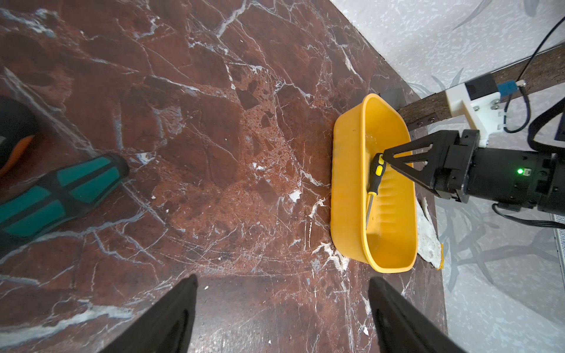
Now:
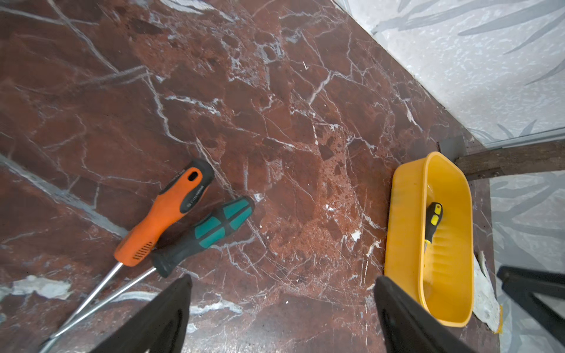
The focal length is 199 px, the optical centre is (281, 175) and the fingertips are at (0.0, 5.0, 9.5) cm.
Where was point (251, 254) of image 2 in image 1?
[140, 236]
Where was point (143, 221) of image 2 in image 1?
out of view
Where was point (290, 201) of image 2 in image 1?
[200, 162]
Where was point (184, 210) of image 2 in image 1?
out of view
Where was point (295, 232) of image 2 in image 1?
[211, 200]
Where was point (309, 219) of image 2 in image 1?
[230, 182]
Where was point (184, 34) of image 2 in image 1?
out of view
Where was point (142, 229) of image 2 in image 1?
out of view
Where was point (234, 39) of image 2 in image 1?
out of view
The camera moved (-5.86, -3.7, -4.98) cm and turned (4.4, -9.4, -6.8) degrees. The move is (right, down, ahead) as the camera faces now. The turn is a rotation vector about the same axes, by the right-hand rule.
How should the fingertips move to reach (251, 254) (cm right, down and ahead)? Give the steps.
Match in image 1: (140, 236)
Lens distortion: small
Corrected for the turn = (140, 236) rotated by (-4.4, 9.4, 6.8) degrees = (175, 232)
Shift in x = 175 - 251 = -76 px
Pixels from centre = 175 - 281 = -106 px
Depth = (focal length * move right - pixels from centre * move ahead) / shift = (199 * (-5.86) - (-106) * (-4.98)) / (-76) = (-1166.14 - 527.88) / (-76) = -1694.02 / (-76) = 22.3 cm
Right of the camera ≈ -3.4 cm
Down from the camera ≈ 8.4 cm
From the fingertips = (right, down, depth) - fingertips = (-3.4, 8.4, 22.3) - (0.0, 5.0, 9.5) = (-3.4, 3.4, 12.8) cm
Would the fingertips close on that exact spot? no
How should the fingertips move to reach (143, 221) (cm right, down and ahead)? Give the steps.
Match in image 1: out of view, so can't triangulate
Depth ≈ 16.7 cm
Right of the camera ≈ -11.6 cm
Down from the camera ≈ 3.6 cm
From the fingertips = (right, down, depth) - fingertips = (-11.6, 3.6, 16.7) - (0.0, 5.0, 9.5) = (-11.6, -1.4, 7.2) cm
Would the fingertips close on that exact spot? no
